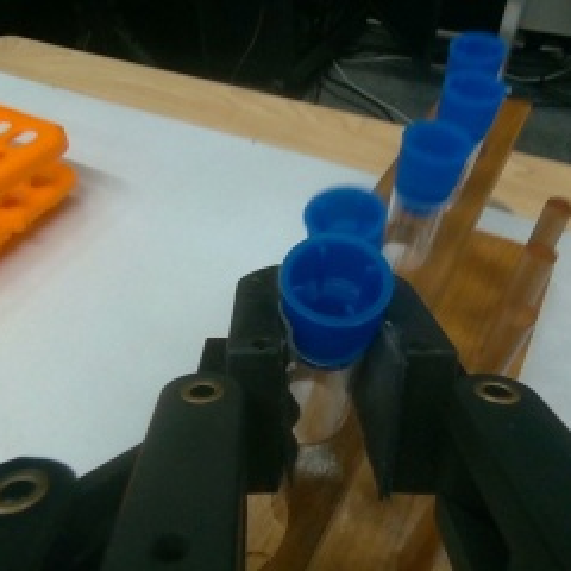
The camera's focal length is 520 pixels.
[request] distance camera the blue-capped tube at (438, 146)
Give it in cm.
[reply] Roughly 12.5 centimeters.
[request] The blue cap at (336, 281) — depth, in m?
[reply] Maybe 0.085 meters.
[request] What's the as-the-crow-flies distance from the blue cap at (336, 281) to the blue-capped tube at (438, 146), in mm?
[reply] Roughly 60 millimeters in a straight line.
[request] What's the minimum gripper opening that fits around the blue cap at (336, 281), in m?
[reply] Something like 0.016 meters.
